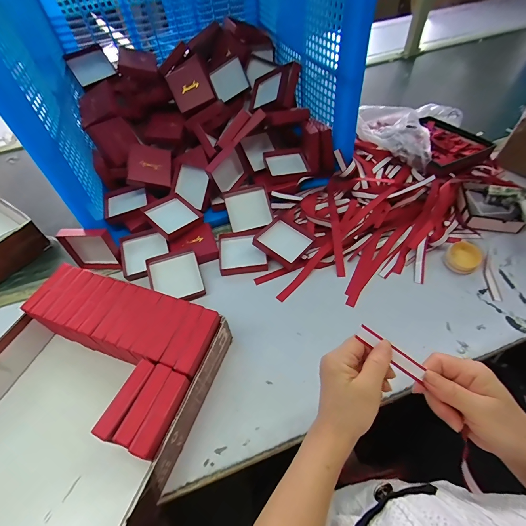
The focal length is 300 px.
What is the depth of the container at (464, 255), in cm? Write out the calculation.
Endpoints: (444, 257), (483, 257)
Real span ≈ 7.3 cm
Span in the image = 483 - 444 = 39 px
Depth = focal length * real span / span in the image = 300 * 7.3 / 39 = 56.2 cm
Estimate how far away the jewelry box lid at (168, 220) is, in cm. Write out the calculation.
Endpoints: (153, 227), (189, 203)
Real span ≈ 9.1 cm
Span in the image = sqrt((189 - 153)^2 + (227 - 203)^2) = 43 px
Depth = focal length * real span / span in the image = 300 * 9.1 / 43 = 63.5 cm
